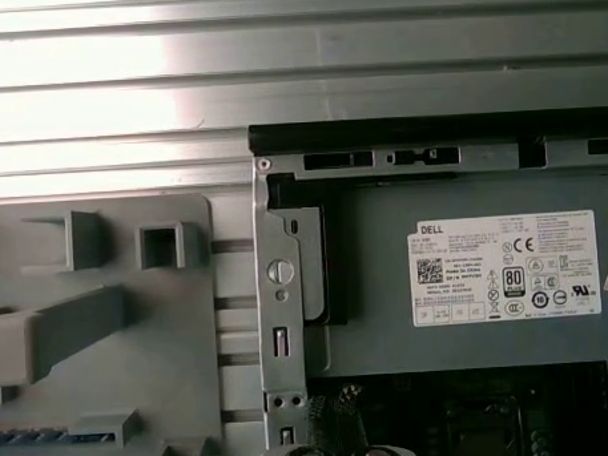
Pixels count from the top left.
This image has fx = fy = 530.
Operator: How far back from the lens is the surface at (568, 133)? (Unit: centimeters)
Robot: 20.4
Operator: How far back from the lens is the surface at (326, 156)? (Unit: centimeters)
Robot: 20.5
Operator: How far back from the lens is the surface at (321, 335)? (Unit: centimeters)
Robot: 21.3
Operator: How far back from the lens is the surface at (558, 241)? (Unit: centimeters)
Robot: 21.5
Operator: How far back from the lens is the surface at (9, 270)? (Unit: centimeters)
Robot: 36.5
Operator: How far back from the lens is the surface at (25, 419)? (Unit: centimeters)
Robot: 36.5
